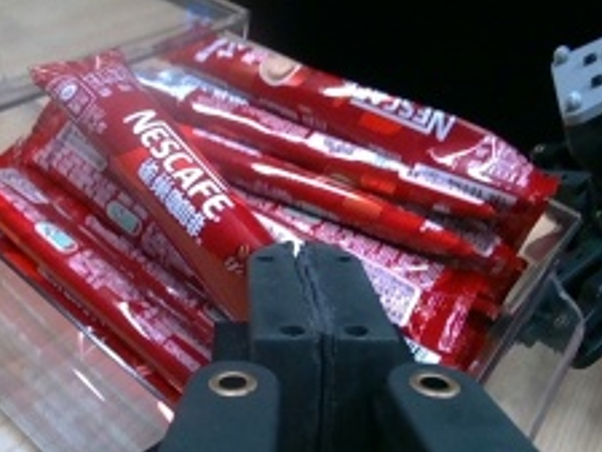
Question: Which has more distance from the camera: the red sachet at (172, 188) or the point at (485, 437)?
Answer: red sachet at (172, 188)

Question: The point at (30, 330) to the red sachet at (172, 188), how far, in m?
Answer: 0.057

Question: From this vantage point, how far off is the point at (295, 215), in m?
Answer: 0.172

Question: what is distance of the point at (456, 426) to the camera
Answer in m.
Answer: 0.065

